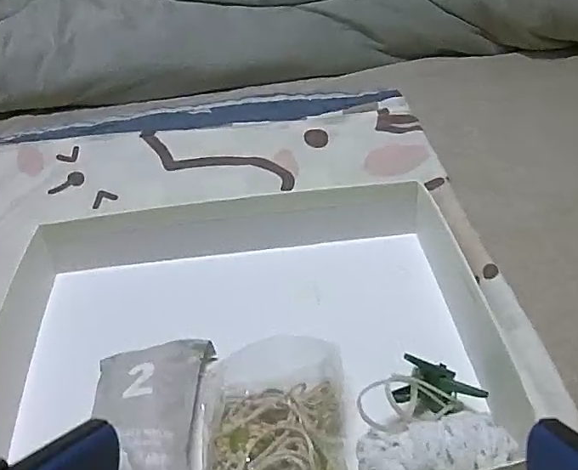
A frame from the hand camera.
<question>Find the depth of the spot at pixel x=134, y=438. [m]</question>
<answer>0.342 meters.</answer>
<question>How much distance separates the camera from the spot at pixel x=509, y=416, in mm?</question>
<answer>335 millimeters.</answer>
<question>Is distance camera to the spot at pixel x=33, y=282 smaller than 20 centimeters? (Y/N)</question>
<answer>N.</answer>
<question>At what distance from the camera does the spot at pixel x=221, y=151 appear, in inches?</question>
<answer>25.2 inches.</answer>
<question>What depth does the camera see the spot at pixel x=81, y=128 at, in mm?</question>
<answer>715 millimeters.</answer>
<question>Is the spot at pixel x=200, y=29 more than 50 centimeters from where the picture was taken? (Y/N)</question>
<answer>Y.</answer>
